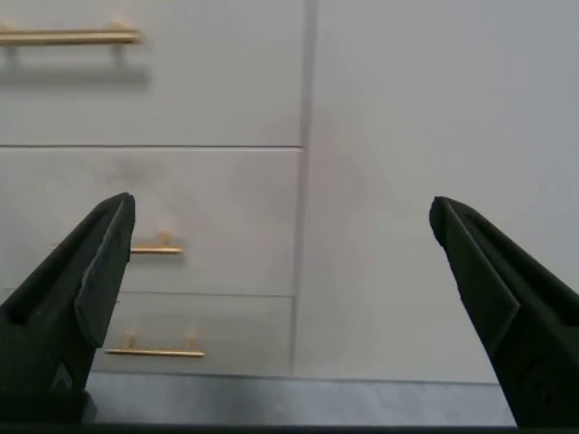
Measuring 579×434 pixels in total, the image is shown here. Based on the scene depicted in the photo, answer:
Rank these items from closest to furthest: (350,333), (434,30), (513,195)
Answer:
(434,30) < (513,195) < (350,333)

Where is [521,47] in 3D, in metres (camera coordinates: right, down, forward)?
(0.188, -0.138, 0.334)

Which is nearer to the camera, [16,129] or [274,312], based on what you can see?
[16,129]

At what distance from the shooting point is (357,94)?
13.92 inches

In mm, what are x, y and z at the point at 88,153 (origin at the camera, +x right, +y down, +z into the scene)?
(-201, -63, 377)

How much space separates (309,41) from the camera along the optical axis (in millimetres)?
317

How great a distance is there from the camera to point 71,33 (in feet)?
0.960

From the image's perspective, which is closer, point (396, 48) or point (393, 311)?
point (396, 48)

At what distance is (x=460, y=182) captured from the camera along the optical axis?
1.438 ft

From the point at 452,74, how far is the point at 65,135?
357 mm

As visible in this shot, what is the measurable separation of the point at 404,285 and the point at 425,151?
22.9cm

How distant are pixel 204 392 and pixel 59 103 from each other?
1.805ft

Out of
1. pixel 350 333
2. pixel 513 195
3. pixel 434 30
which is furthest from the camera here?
pixel 350 333

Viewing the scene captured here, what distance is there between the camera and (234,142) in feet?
1.243

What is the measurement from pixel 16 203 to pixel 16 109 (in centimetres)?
12.8

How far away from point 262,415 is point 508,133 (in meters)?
0.562

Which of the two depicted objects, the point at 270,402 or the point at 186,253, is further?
the point at 270,402

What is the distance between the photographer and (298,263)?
0.516m

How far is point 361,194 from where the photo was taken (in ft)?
1.443

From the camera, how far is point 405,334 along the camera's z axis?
645 millimetres

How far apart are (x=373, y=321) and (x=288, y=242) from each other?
229 mm

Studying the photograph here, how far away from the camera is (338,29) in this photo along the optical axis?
12.28 inches

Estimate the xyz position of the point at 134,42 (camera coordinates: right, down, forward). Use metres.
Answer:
(-0.123, -0.138, 0.301)
